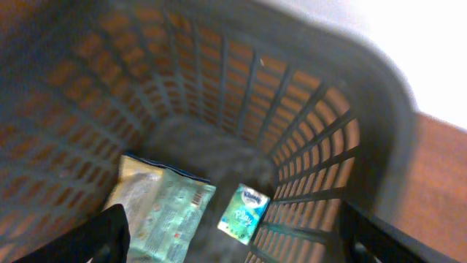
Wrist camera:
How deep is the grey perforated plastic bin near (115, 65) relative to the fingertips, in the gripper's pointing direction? 19 cm
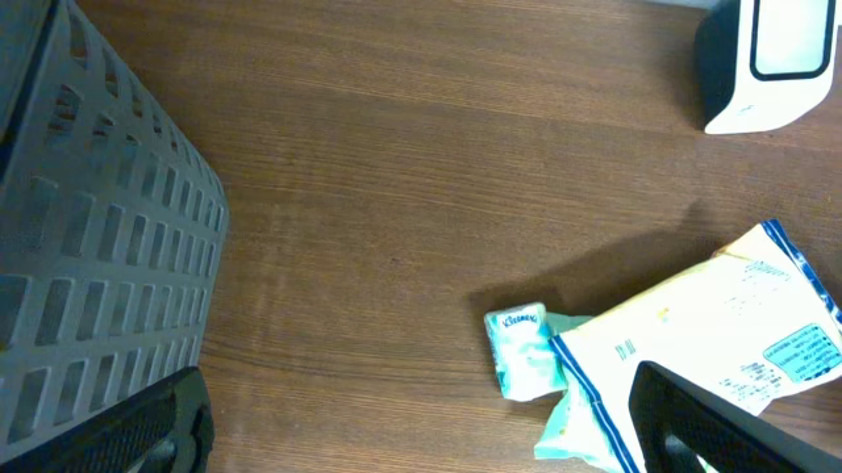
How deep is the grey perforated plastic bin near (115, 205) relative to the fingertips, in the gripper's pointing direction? 12 cm
